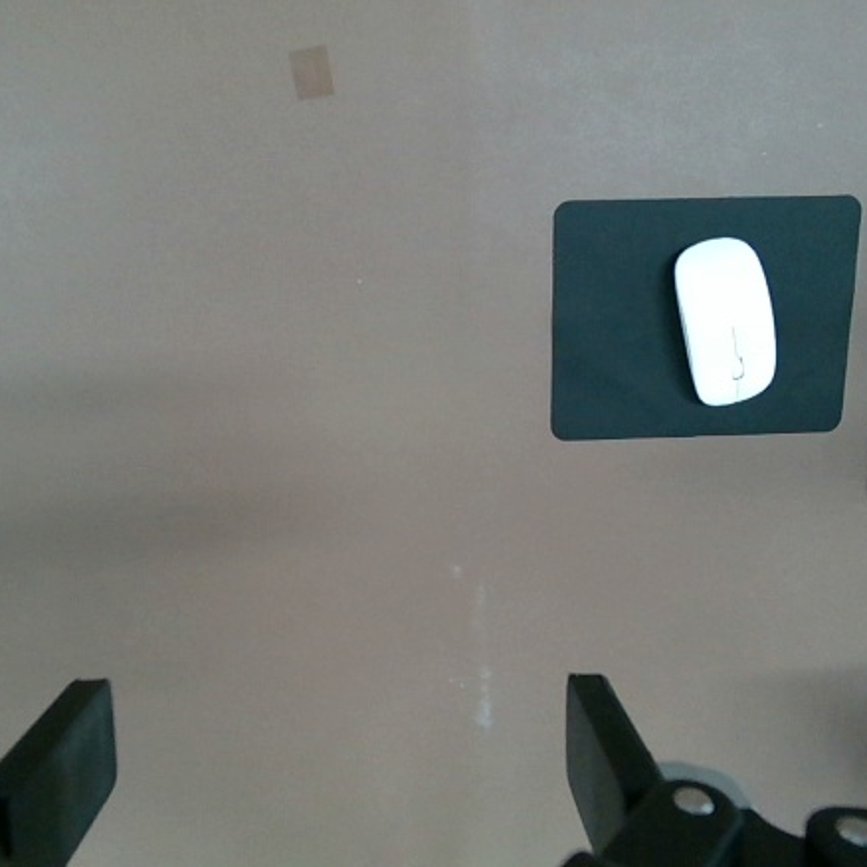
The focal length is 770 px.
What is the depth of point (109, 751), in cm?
15.1
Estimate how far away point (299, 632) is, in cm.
56.9
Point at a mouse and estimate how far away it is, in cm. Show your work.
Pixel: (723, 288)
Edges: (712, 238), (742, 400)
Apparent span = sqrt((742 - 712)^2 + (400 - 238)^2) = 165 px
Actual span ≈ 11.2 cm
Distance from the camera = focal length * actual span / apparent span = 770 * 11.2 / 165 = 52.3 cm
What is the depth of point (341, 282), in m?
0.509
